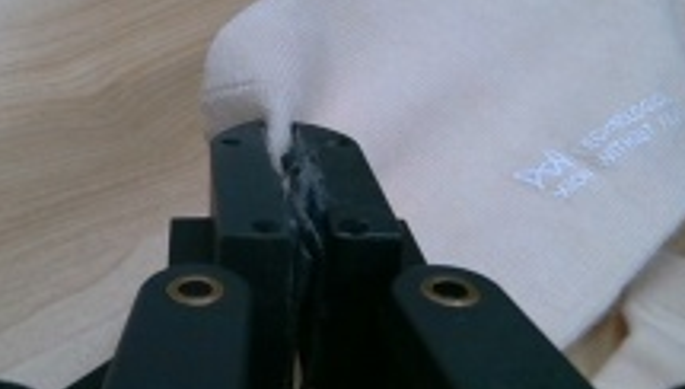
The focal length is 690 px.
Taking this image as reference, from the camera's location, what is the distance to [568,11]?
0.16 metres

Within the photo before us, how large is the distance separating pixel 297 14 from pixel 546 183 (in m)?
0.05

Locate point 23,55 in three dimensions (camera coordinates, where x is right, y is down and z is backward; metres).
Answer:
(-0.092, -0.040, -0.187)

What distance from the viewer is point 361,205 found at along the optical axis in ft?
0.28

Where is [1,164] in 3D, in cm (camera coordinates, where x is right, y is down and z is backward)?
(-8.7, -0.8, -16.5)

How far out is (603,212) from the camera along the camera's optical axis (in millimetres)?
127

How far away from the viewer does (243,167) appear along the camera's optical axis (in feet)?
0.30

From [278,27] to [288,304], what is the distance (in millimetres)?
53

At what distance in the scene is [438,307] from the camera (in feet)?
0.24

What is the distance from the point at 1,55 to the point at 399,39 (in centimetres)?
11.9

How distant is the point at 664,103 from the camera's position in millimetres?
149

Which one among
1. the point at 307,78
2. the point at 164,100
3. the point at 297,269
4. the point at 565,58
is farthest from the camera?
the point at 164,100

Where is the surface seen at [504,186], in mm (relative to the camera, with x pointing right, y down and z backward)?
(26, -1, -123)

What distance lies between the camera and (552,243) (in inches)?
4.71

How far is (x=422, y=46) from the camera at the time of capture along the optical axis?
0.448 ft

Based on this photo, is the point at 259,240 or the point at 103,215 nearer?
the point at 259,240

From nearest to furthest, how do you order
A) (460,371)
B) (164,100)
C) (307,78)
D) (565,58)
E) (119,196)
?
(460,371) → (307,78) → (565,58) → (119,196) → (164,100)

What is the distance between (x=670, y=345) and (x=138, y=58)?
16.6 centimetres

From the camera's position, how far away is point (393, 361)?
7.7 centimetres

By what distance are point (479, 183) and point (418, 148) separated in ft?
0.04

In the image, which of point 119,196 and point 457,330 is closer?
point 457,330

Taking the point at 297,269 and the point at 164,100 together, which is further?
the point at 164,100

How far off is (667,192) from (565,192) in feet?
0.07
